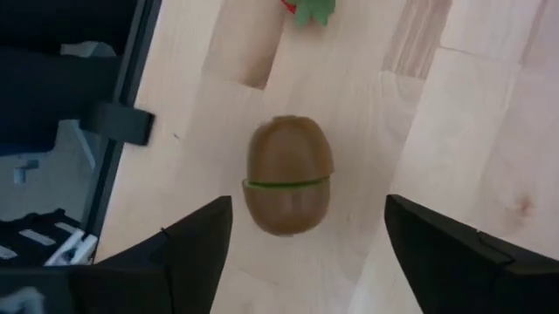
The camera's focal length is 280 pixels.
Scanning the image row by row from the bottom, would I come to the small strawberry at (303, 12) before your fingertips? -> No.
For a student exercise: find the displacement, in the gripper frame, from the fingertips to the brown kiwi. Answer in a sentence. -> Go 0.6cm to the left, 0.3cm up and 3.4cm forward.
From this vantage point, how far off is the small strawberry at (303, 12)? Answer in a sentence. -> It's 15.9cm away.
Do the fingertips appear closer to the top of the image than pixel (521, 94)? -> No.
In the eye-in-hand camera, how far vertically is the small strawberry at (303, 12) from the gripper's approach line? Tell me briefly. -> Looks like 7.7cm up.
